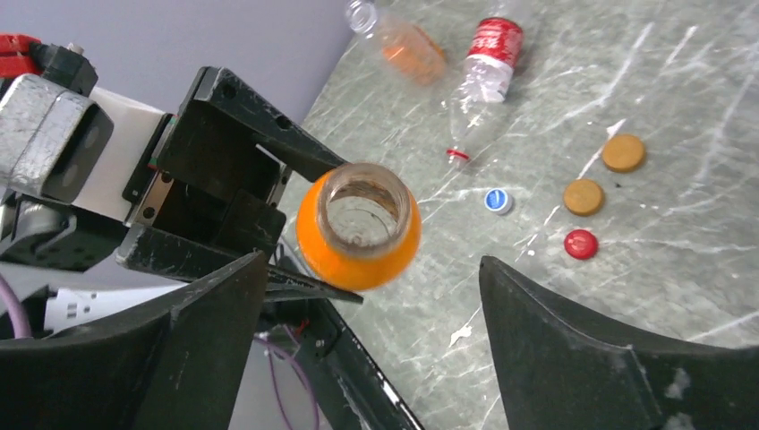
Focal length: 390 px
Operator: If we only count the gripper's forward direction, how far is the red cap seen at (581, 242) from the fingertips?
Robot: 161 millimetres
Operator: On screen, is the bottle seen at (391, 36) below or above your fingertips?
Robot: above
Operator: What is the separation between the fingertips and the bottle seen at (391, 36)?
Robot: 369 millimetres
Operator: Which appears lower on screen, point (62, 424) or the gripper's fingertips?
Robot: point (62, 424)
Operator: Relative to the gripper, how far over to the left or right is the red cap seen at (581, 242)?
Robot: 213 millimetres to the right
